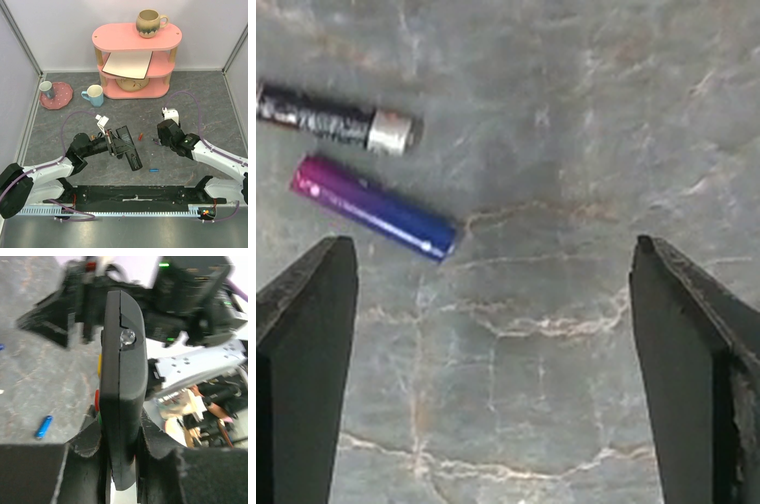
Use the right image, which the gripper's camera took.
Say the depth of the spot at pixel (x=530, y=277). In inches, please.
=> around 9.0 in
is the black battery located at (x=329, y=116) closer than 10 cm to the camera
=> no
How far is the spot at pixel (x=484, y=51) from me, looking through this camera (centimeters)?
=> around 21.6 cm
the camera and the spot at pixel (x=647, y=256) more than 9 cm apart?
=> yes
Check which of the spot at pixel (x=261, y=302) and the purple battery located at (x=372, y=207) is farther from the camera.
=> the purple battery located at (x=372, y=207)
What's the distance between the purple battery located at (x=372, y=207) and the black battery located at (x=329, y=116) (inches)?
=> around 1.0 in
